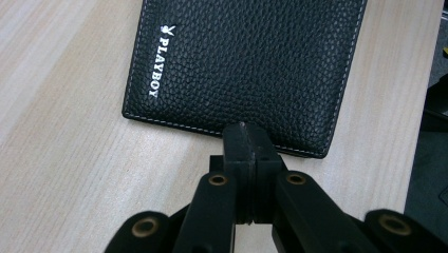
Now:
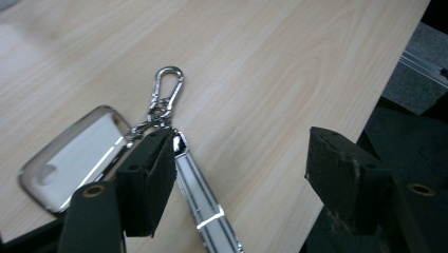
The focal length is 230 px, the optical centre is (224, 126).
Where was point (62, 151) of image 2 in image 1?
out of view
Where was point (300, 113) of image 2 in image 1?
out of view
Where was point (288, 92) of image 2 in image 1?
out of view
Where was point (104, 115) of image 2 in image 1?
out of view
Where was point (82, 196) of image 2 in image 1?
on the gripper
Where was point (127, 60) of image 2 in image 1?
out of view
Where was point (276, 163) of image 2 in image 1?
out of view
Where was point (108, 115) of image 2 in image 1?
out of view
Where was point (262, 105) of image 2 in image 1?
out of view
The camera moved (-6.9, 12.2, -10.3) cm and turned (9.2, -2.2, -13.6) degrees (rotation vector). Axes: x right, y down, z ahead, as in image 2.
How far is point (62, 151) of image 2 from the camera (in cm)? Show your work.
Same point in image 1: out of view, so can't triangulate
Depth ~ 13.6 cm
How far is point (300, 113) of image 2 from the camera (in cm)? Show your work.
Same point in image 1: out of view, so can't triangulate
Depth ~ 17.9 cm
